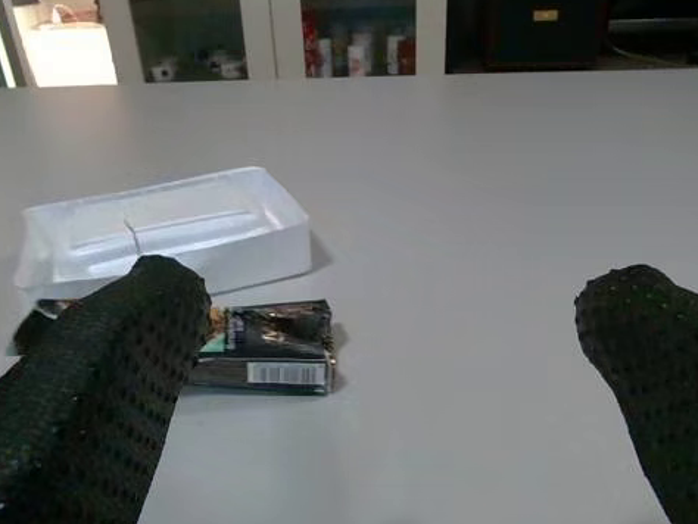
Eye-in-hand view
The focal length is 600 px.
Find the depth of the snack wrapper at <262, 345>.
Approx. 24.2 cm.

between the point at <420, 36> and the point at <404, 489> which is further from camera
The point at <420, 36>.

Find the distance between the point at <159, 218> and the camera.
Approx. 33.6 cm.

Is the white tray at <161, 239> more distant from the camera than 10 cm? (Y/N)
Y.

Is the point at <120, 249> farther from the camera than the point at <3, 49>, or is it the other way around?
The point at <3, 49>.

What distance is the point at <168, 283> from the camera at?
Approx. 9.0 cm.

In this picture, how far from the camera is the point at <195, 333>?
Approx. 9.9 cm.

